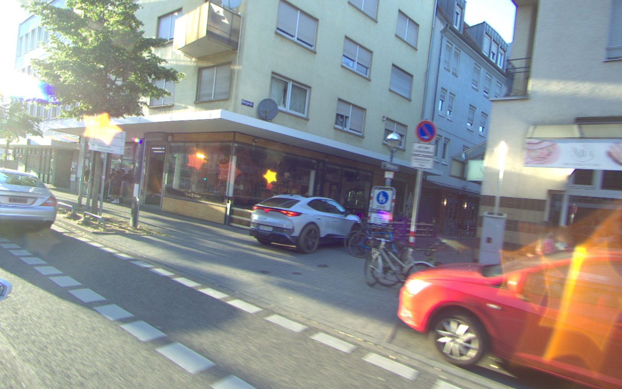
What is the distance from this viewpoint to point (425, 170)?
5.98 meters

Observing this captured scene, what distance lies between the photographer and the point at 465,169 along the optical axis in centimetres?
964

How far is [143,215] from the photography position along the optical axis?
13529mm

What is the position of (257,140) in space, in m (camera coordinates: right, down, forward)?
(-2.28, -2.50, 13.27)

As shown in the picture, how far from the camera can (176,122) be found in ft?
39.9

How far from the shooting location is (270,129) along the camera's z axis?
11708 mm

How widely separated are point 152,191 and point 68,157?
41.5 feet

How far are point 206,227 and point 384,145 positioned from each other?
1144cm

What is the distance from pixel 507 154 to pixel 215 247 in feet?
25.0

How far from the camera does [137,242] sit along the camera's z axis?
27.0 feet

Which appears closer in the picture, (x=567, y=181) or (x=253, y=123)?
(x=567, y=181)

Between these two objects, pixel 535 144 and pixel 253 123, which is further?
pixel 253 123

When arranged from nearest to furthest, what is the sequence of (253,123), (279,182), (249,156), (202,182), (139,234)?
(139,234), (253,123), (249,156), (202,182), (279,182)

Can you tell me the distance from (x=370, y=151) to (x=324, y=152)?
7.22ft

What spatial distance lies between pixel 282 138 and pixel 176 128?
4645mm

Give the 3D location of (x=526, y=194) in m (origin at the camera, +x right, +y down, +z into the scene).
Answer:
(4.82, -0.19, 7.19)

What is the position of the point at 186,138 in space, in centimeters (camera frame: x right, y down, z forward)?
(-570, -281, 1449)

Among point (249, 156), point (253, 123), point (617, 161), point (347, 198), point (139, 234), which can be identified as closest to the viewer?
point (617, 161)

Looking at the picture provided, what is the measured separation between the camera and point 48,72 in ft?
31.9

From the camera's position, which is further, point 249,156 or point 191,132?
point 191,132

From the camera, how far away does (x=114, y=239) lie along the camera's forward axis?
840 centimetres

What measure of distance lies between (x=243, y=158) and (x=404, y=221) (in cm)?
910

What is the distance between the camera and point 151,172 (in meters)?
16.9
